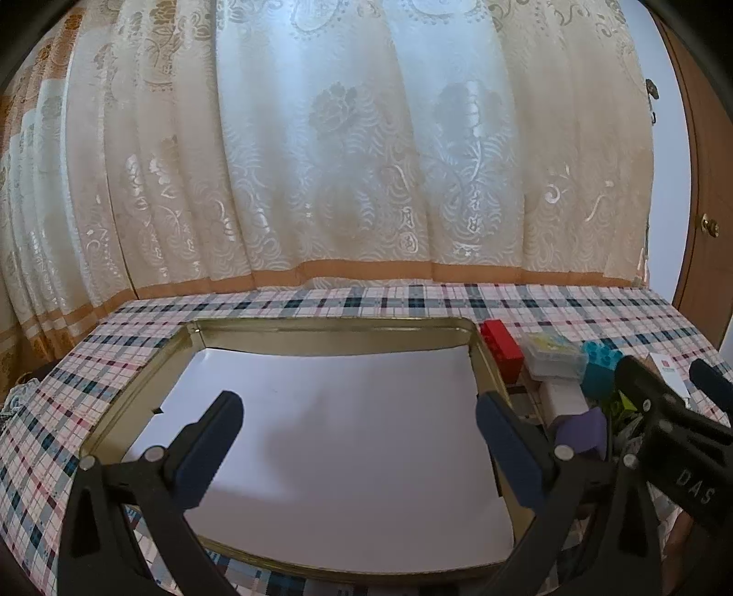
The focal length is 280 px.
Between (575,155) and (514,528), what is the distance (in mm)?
456

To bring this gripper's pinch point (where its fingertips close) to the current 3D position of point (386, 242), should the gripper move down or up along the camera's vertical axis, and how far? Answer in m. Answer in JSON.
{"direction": "up", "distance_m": 0.137}

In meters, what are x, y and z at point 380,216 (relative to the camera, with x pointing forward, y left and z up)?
(0.371, -0.031, 0.134)

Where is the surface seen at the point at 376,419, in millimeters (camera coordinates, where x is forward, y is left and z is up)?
(201, -14, -80)

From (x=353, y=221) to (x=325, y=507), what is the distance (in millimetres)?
351

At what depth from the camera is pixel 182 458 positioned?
0.06 metres

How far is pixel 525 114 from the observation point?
10.69 inches

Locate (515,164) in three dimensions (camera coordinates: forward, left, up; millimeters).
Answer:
(298, -213, 202)

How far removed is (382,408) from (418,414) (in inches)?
1.15

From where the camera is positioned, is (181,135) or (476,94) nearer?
(476,94)

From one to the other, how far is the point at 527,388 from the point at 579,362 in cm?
5.6

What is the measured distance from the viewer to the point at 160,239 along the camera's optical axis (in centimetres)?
40.5

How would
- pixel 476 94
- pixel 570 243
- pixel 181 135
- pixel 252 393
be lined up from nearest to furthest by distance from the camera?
pixel 252 393, pixel 476 94, pixel 181 135, pixel 570 243

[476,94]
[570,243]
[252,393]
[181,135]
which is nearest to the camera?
[252,393]

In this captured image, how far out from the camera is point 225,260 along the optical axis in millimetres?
419

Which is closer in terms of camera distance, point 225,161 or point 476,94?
point 476,94

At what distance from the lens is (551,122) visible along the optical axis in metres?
0.26

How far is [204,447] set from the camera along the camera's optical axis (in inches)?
2.84

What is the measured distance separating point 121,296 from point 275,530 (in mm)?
622

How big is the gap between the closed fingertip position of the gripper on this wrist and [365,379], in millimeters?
111

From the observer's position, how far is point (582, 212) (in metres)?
0.31

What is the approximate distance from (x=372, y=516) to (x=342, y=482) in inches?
1.21

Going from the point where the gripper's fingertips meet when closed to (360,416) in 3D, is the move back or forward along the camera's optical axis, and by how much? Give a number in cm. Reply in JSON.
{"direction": "forward", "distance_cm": 7.4}

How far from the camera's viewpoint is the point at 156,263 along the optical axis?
1.417 ft

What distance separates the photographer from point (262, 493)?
0.15 m

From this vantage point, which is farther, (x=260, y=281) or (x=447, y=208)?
(x=260, y=281)

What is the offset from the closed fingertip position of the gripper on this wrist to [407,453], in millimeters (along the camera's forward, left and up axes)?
(42, -33, -61)
